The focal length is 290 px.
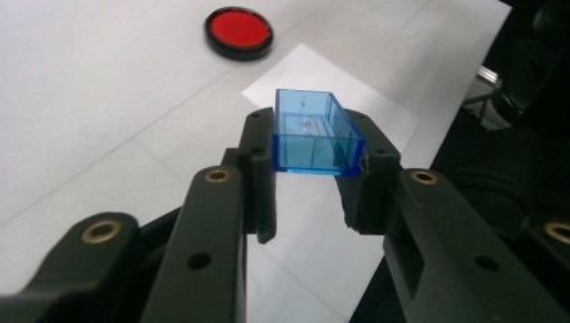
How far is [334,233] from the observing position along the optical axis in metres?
0.214

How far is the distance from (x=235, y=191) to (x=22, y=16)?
12.43 inches

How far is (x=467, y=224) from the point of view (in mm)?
61

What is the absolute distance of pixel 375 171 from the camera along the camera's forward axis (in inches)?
3.35

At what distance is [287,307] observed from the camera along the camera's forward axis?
0.182 meters

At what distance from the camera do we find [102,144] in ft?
0.692

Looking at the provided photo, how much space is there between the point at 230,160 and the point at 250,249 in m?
0.119

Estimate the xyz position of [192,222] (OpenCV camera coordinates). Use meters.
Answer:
(-0.019, 0.013, 0.060)

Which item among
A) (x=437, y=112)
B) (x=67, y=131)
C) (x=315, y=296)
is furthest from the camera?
(x=437, y=112)

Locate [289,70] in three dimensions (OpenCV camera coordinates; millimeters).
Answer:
(5, -91, 290)

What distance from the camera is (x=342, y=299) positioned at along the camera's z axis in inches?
7.53

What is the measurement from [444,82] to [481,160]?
10.4cm

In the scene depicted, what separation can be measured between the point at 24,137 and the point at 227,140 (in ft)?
0.456

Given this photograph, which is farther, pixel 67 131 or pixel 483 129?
pixel 483 129

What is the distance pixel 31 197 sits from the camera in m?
0.183

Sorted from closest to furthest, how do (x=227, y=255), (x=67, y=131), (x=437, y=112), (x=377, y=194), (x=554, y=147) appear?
1. (x=227, y=255)
2. (x=377, y=194)
3. (x=67, y=131)
4. (x=437, y=112)
5. (x=554, y=147)

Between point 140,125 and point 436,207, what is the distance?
0.220 metres

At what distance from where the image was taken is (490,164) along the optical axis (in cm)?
27.8

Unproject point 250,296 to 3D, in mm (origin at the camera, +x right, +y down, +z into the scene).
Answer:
(-21, 84, 180)

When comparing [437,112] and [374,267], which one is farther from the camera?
[437,112]

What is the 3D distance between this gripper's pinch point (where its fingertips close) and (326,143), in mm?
21

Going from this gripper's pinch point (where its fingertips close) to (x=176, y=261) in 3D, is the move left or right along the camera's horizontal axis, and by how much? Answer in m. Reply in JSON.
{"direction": "left", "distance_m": 0.023}

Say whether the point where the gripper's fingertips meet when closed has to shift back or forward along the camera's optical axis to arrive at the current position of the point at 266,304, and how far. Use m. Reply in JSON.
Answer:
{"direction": "forward", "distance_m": 0.073}

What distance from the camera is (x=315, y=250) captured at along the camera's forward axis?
0.670ft

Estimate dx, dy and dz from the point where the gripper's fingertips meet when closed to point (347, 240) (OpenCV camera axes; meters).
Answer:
(0.041, 0.062, 0.106)

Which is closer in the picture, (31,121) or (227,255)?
(227,255)

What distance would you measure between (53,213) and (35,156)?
0.149 ft
